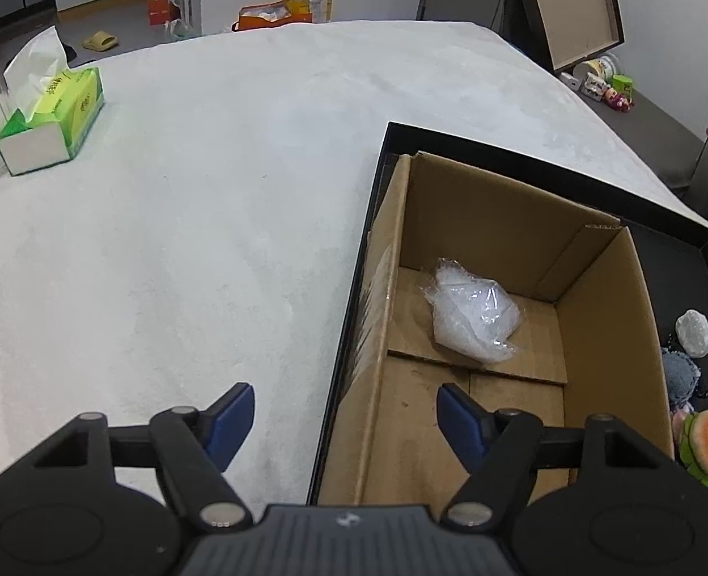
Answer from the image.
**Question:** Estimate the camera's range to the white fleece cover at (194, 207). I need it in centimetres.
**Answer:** about 32.9 centimetres

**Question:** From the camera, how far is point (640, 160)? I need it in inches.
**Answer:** about 18.5 inches

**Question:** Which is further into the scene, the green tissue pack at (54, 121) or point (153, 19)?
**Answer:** point (153, 19)

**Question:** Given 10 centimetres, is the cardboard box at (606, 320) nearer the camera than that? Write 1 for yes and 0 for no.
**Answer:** 0

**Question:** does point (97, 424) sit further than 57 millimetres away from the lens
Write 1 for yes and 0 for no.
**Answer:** 1

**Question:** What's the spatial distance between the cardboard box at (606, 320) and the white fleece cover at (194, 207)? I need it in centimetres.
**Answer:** about 32.0 centimetres

